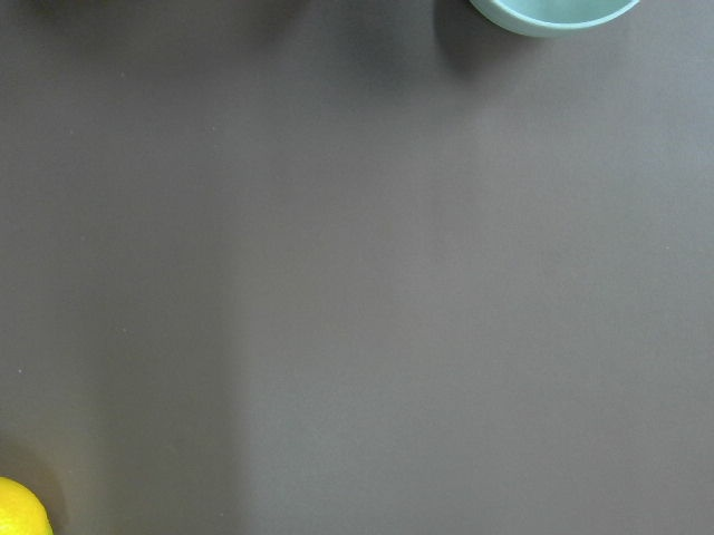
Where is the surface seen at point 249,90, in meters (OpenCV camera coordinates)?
(-0.072, -0.115, 0.339)

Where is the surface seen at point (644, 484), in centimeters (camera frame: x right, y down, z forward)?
(20.5, 15.7, 36.8)

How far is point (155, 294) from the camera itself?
0.339m

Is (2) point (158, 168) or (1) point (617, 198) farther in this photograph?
(1) point (617, 198)

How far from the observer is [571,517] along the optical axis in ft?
1.197

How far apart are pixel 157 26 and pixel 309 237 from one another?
0.168 meters

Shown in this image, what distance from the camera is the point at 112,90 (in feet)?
1.091

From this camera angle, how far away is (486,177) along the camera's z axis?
0.352 meters

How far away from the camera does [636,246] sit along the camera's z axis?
0.361 metres

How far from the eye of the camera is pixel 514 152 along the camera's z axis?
0.353 m

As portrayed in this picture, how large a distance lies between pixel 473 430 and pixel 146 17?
351mm

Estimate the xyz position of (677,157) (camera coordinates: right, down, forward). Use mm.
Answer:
(224, -76, 361)

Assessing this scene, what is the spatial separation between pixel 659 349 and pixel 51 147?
1.424 feet

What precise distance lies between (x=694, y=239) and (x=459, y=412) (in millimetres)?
207

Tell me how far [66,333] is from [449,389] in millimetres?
257

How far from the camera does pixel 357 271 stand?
13.70 inches

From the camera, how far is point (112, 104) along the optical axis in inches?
13.10

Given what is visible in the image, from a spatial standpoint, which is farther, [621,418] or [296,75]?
[621,418]

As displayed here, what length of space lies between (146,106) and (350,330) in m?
0.199

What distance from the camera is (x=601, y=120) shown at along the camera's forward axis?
0.356 m

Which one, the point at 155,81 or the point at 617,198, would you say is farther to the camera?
the point at 617,198
